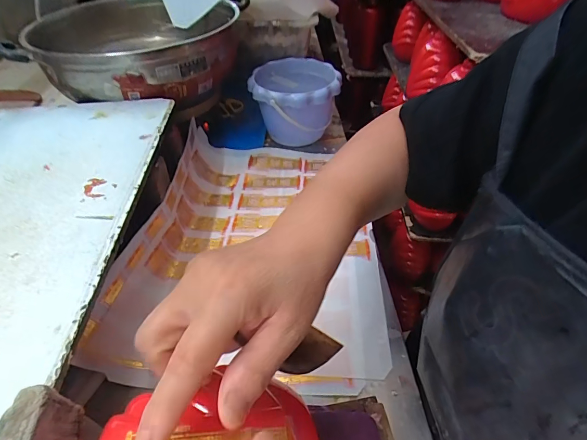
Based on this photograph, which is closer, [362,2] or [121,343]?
[121,343]

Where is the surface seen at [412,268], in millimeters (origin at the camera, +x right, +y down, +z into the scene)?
(278, 114, 852)

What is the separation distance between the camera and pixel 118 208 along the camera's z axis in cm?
36.5

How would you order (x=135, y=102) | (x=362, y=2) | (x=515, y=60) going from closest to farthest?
(x=515, y=60), (x=135, y=102), (x=362, y=2)

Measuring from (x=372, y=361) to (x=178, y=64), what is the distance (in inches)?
18.20

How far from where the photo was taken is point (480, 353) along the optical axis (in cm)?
23.9

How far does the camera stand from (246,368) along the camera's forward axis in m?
0.193

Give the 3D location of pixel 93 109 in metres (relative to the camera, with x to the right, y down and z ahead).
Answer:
(-0.279, -0.154, 0.510)

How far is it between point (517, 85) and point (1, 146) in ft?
1.867

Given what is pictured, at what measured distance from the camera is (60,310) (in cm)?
28.5

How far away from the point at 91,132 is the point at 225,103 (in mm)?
372

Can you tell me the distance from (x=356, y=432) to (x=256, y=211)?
33.1 centimetres

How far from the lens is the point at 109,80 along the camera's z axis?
1.645 ft

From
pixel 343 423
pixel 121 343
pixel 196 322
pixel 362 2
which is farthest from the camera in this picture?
pixel 362 2

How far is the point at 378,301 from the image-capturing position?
437 mm

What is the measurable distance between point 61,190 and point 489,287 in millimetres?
416

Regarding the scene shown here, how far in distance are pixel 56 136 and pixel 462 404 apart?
0.533 metres

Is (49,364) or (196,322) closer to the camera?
(196,322)

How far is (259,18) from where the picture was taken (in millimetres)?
806

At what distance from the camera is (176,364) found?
0.587ft

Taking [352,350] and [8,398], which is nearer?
[8,398]

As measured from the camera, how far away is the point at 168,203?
48.8 cm

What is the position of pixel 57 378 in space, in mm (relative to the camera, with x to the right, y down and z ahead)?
(-163, 110, 252)
